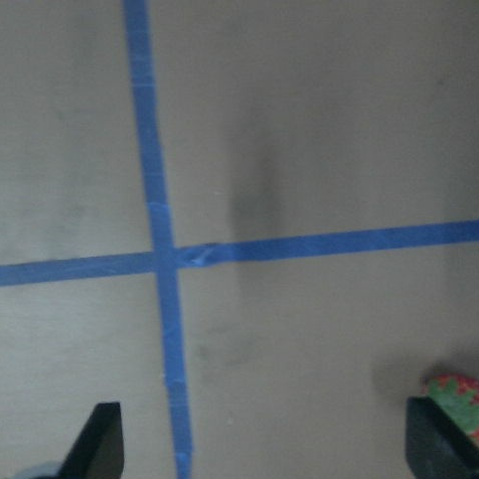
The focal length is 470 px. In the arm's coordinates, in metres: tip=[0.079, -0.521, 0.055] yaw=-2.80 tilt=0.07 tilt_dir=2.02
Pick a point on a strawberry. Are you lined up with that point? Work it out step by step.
Strawberry: pixel (464, 397)
Spot straight below the gripper: (251, 340)
Offset right in the picture ~ 0.093 m
Offset up in the picture ~ -0.020 m
Picture right, in the arm's axes = (cos(yaw), sin(yaw)) = (cos(-2.80), sin(-2.80)) = (-0.942, -0.335)
Picture up, in the arm's axes = (-sin(yaw), cos(yaw)) = (0.335, -0.942)
Move = offset right * picture right + offset up * picture up = 0.093 * (-0.942, -0.335) + (-0.020) * (0.335, -0.942) = (-0.094, -0.012) m
Target = tip + move = (0.079, -0.521) + (-0.094, -0.012) = (-0.015, -0.533) m
Length of the move = sqrt((-0.094)**2 + (-0.012)**2) = 0.095 m
Lined up (within 0.02 m)? 0.095 >= 0.02, so no
